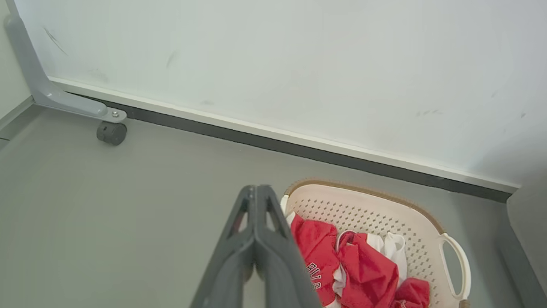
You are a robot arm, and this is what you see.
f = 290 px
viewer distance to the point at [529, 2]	51.9cm.
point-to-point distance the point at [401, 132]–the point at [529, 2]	31.0cm.
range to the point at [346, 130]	71.8cm.
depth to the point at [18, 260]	43.4cm.
